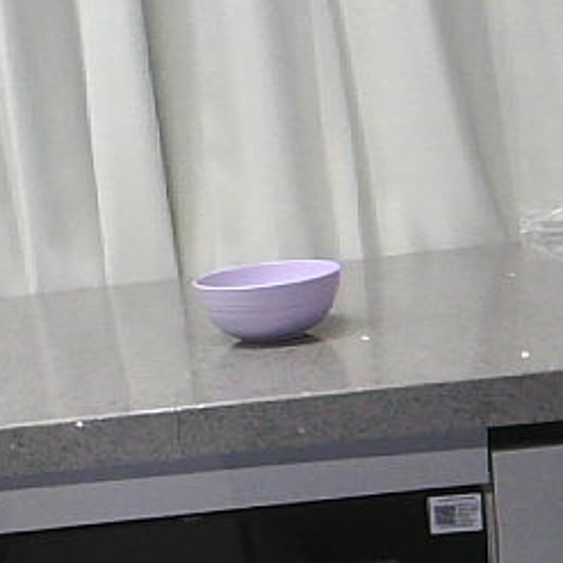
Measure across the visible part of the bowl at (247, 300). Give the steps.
Actual size ≈ 12.0 cm
Endpoints: (199, 300), (333, 300)
Apparent size = 333 − 199 = 134 px
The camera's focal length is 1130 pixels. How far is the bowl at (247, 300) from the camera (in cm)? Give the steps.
Depth = focal length × actual size ÷ apparent size = 1130 × 12.0 ÷ 134 = 101.2 cm
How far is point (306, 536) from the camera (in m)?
0.87
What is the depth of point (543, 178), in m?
1.41
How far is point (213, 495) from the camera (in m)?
0.86
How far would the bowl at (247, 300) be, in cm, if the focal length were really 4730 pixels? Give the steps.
Depth = focal length × actual size ÷ apparent size = 4730 × 12.0 ÷ 134 = 423.6 cm
